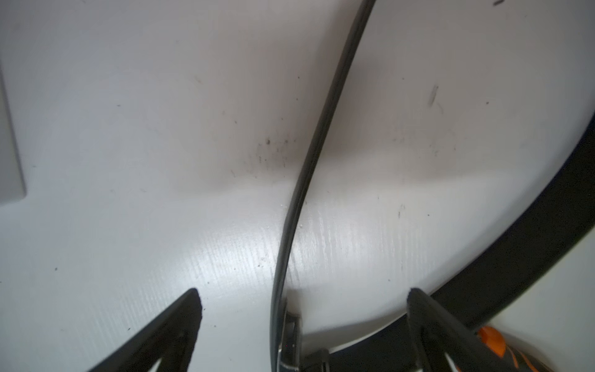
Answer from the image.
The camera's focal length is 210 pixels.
Question: Tell me the distance between the camera and the spot at pixel (503, 22). Measure in centimeters.
Answer: Roughly 14.3 centimeters

Question: Tell me the distance between the camera and the spot at pixel (388, 243). Measure in centimeters.
Answer: Roughly 16.9 centimeters

Question: Tell me the distance between the camera and the spot at pixel (174, 275). Measure in centimeters.
Answer: Roughly 16.6 centimeters

Question: Tell me the distance between the camera and the spot at pixel (73, 312). Measure in centimeters.
Answer: Roughly 16.8 centimeters

Question: Tell me the distance between the camera and the spot at pixel (373, 255). Measure in centimeters.
Answer: Roughly 17.1 centimeters

Question: Tell me the distance between the camera and the spot at pixel (457, 35). Measure in centimeters.
Answer: Roughly 14.3 centimeters

Question: depth from camera for the spot at pixel (266, 11)
Measure in centimeters.
Answer: Roughly 13.5 centimeters

